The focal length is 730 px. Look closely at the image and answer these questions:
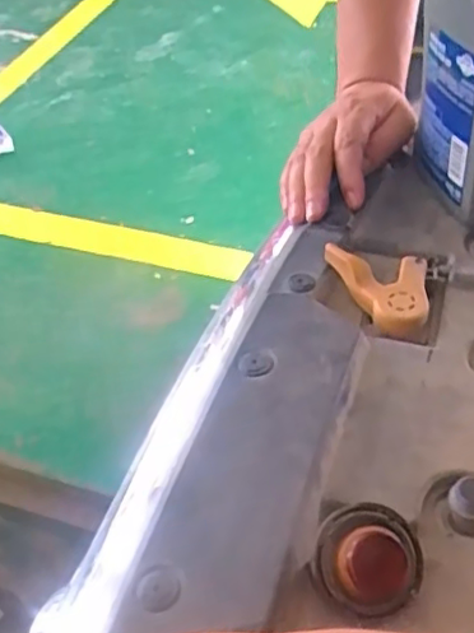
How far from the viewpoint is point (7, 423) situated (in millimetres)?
1744

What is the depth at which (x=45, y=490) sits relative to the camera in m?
1.653

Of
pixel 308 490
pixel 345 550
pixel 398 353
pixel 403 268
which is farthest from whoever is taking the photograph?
pixel 403 268

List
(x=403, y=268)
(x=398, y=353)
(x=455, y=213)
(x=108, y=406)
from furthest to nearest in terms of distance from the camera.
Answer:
1. (x=108, y=406)
2. (x=455, y=213)
3. (x=403, y=268)
4. (x=398, y=353)

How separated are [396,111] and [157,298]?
4.421 feet

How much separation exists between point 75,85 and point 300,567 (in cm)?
249.6

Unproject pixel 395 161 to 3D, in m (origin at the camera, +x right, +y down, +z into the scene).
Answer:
(0.131, -0.129, 0.603)

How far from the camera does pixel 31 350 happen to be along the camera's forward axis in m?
1.825

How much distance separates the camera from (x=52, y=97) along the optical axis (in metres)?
2.568

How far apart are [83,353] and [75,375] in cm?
6.0

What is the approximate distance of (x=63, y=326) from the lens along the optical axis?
1.855m

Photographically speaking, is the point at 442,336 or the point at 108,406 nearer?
the point at 442,336

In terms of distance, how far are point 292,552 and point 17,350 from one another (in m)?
1.600

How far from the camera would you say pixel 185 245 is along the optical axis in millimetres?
2029

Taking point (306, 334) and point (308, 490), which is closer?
point (308, 490)

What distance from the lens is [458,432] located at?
0.421 meters

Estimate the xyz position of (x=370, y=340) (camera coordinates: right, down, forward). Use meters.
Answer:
(0.085, 0.015, 0.465)

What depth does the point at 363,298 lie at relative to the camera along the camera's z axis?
0.501m

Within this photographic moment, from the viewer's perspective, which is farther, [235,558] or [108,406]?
[108,406]

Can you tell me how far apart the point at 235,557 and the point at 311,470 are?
6.6 centimetres

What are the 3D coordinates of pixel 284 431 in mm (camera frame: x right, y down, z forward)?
(27, 65, 411)

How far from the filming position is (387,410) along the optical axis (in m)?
0.431

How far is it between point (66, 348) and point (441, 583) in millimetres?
1512
